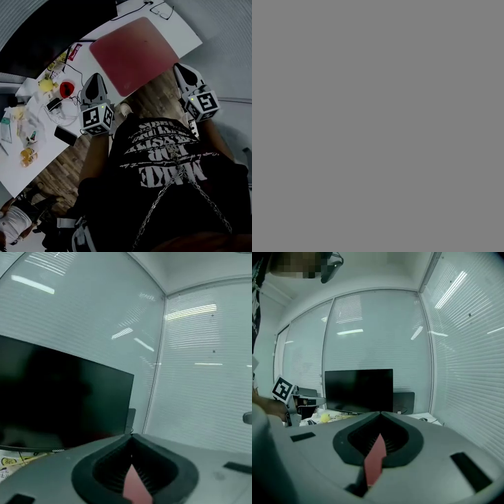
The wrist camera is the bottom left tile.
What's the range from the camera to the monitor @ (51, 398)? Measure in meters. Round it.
0.30 meters.
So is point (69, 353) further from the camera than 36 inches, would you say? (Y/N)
N.
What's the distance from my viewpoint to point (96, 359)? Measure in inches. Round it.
23 inches.
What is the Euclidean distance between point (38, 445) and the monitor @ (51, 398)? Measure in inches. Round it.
7 inches.
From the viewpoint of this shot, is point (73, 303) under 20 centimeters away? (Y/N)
N.
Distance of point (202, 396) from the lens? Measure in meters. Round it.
0.65 meters.
